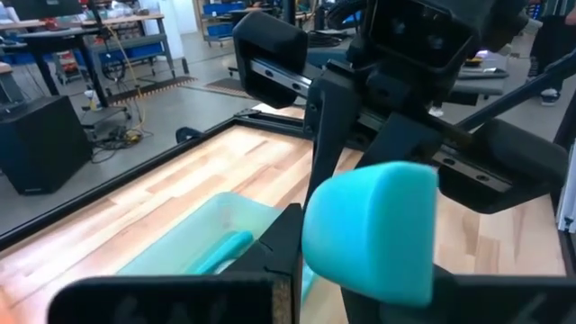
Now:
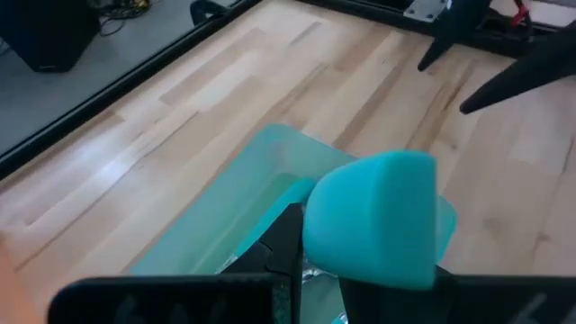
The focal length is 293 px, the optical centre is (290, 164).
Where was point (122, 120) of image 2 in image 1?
[115, 203]
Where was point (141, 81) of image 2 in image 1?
[133, 179]
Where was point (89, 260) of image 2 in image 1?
hidden
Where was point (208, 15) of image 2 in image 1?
[188, 137]
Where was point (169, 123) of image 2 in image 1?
[150, 205]
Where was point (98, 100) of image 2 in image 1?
[98, 191]
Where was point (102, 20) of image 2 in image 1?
[95, 150]
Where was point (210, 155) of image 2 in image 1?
[178, 223]
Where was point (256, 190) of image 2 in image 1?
[210, 242]
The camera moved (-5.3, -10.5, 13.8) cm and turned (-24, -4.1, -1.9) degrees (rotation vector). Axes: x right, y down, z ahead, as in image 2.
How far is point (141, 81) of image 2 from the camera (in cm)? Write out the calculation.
In image 1: (133, 179)
Lens distortion: small
With the camera's turn undone = (133, 179) rotated by (24, 4.1, 1.9) degrees = (151, 48)
Shift in y = 48 - 81 = -33 px
Pixels from centre = 48 - 164 = -116 px
Depth = (focal length * move down - pixels from centre * move ahead) / shift = (293 * (-10.5) - (-116) * 13.8) / (-33) = (-3076.5 - (-1600.8)) / (-33) = -1475.7 / (-33) = 44.7 cm
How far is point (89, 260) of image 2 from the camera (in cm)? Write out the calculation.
In image 1: hidden, so can't triangulate
Depth ~ 29.1 cm
